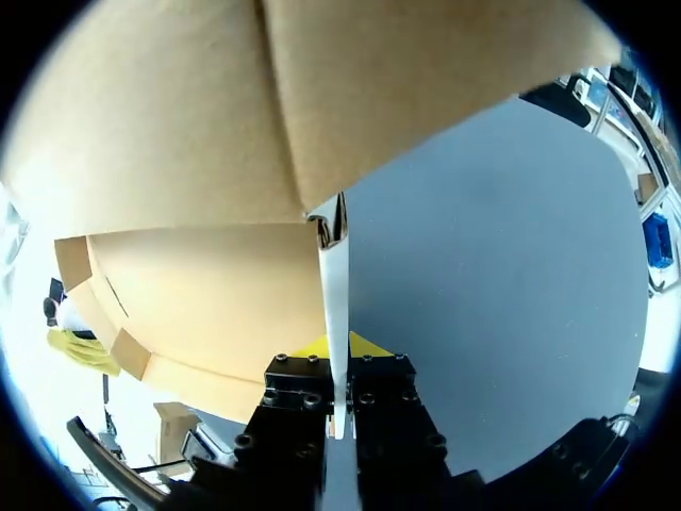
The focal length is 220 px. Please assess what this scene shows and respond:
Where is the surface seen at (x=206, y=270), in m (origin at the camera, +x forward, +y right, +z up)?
(0.100, -0.070, -0.008)

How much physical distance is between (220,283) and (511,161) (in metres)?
0.330

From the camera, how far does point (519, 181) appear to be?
19.8cm

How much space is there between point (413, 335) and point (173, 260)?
192 millimetres

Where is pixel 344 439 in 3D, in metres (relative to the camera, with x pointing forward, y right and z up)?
(0.164, 0.001, -0.178)

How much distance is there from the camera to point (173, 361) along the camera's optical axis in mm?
133

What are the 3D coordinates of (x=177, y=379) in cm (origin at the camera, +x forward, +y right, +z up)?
(12.2, -13.3, -9.9)

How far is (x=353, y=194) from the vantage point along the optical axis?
260 millimetres

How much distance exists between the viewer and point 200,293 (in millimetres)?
106

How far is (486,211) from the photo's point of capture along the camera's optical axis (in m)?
0.202

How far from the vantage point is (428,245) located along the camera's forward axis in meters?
0.211

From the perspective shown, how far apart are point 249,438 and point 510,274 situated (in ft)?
0.759

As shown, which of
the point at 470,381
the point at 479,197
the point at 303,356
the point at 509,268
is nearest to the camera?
the point at 303,356

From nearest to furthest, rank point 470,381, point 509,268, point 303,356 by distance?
point 303,356 → point 470,381 → point 509,268

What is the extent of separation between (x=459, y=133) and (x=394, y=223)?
175 mm

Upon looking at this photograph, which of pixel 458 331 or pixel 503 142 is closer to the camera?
pixel 458 331

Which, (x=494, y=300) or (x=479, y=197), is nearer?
(x=494, y=300)

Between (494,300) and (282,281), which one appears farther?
(494,300)

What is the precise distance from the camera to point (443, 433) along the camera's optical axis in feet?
0.462

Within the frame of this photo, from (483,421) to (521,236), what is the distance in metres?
0.187

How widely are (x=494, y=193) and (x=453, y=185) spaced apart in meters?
0.050

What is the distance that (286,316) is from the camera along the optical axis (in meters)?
0.108

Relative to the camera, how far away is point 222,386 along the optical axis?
125mm
